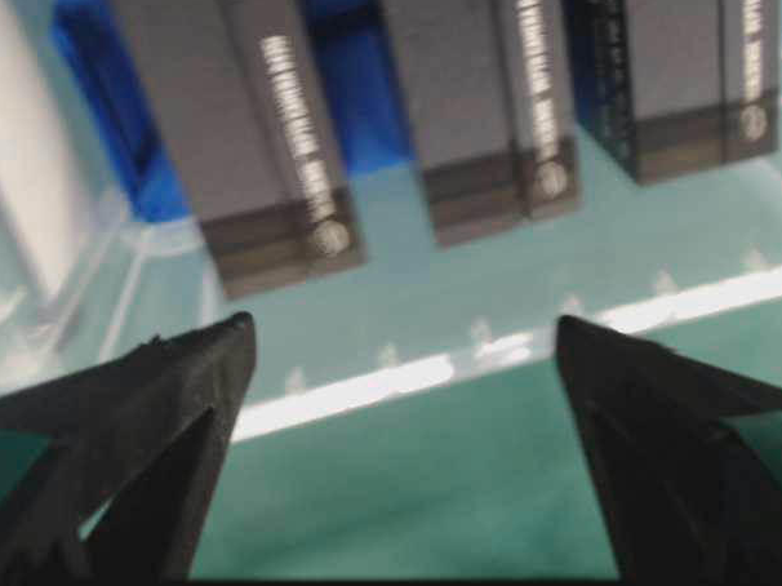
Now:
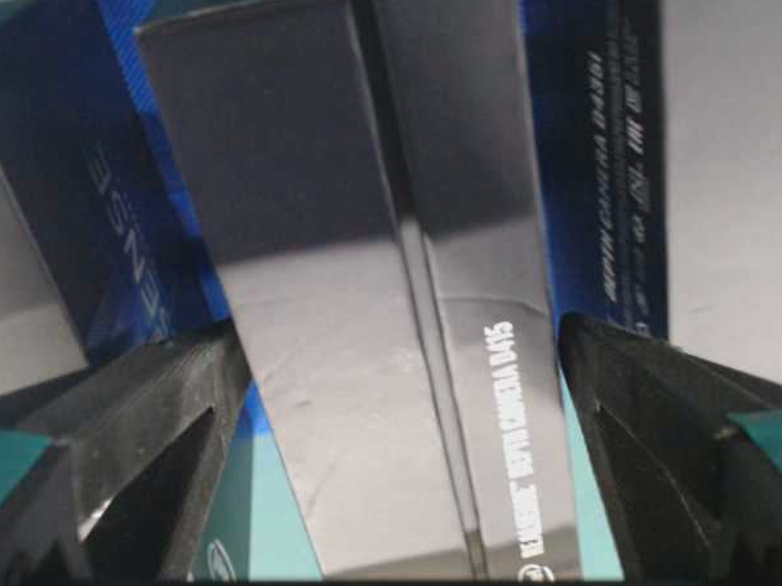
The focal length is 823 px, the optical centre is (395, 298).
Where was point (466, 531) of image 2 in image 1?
[504, 138]
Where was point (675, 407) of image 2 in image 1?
on the gripper
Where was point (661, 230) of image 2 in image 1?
out of view
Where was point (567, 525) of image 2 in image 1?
[566, 135]
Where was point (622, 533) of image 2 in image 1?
on the gripper
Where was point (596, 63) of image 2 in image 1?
out of view
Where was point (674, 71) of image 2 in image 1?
out of view
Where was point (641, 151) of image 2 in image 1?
out of view
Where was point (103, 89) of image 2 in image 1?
out of view
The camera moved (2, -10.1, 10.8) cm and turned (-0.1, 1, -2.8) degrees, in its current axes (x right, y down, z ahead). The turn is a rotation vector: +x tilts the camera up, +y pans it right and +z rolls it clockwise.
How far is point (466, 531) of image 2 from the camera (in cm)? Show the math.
Same point in image 1: (504, 138)
Lens distortion: small
Corrected for the turn = (504, 138) rotated by (0.1, -1, 2.8) degrees = (497, 142)
Shift in y = 142 - 531 = -389 px
Pixels from centre = 142 - 298 = -156 px
Depth = (focal length × move down - pixels from centre × move ahead) / shift = (823 × (-10.1) - (-156) × 10.8) / (-389) = (-8312.3 - (-1684.8)) / (-389) = -6627.5 / (-389) = 17.0 cm
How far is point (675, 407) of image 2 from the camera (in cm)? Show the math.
Same point in image 1: it moves with the camera, so can't triangulate
Depth ≈ 10.8 cm
